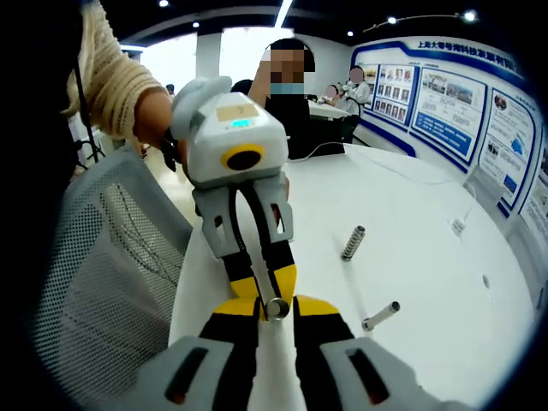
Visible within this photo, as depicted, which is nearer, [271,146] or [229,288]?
[271,146]

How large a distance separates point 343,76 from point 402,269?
4934 mm

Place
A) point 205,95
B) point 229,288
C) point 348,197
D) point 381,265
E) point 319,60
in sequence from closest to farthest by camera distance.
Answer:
point 205,95 → point 229,288 → point 381,265 → point 348,197 → point 319,60

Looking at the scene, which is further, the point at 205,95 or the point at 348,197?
the point at 348,197

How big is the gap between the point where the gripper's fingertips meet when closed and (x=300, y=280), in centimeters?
8.8

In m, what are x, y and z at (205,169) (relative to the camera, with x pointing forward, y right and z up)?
(0.111, -0.047, 0.028)

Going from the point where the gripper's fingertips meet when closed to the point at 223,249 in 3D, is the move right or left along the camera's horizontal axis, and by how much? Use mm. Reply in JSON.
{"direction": "left", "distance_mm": 47}

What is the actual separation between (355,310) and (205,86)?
25.7 cm

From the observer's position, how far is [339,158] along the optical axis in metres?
0.52

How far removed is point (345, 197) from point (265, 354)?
317mm

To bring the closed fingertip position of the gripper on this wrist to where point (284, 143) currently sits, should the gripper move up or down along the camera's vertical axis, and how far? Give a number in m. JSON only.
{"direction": "up", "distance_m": 0.107}

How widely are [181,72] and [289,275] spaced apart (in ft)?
16.58

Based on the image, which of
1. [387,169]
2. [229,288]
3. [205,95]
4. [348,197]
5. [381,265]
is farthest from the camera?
[387,169]

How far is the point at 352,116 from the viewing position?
5.851 ft

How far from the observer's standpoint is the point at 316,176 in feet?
1.35

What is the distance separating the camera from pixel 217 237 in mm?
139

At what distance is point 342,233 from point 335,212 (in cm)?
5.1

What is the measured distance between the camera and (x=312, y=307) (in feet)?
0.28

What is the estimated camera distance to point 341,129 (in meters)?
0.49

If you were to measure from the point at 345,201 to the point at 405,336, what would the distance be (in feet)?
0.88

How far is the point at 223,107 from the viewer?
0.320 feet

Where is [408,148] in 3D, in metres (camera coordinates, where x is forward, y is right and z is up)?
(2.089, 2.013, 0.965)

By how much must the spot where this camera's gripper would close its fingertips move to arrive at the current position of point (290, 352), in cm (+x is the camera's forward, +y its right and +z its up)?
(1.3, 1.0, -7.7)

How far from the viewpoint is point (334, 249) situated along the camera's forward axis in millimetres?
248

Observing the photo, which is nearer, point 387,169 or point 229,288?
point 229,288

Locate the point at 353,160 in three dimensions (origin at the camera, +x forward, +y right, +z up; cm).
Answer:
(52.6, 24.5, 16.4)

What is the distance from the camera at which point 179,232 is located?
242 millimetres
